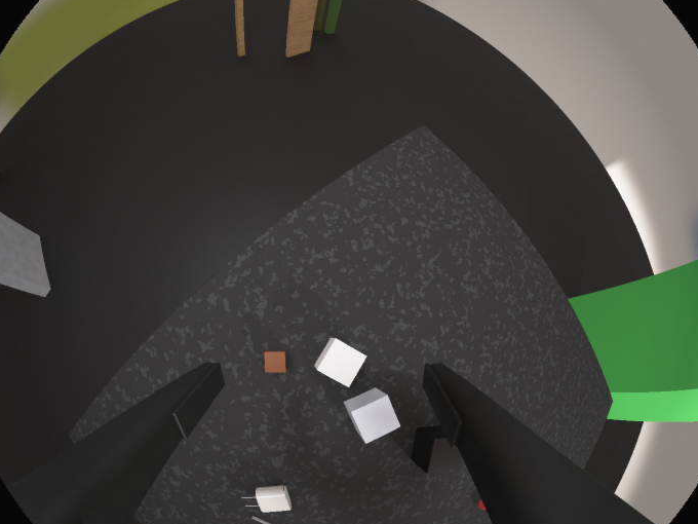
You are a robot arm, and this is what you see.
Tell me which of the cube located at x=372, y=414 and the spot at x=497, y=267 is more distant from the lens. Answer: the spot at x=497, y=267
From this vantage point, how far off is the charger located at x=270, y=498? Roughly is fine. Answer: 17 centimeters
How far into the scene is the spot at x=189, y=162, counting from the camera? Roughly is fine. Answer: 100 centimeters
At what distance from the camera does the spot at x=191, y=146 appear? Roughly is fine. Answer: 103 centimeters
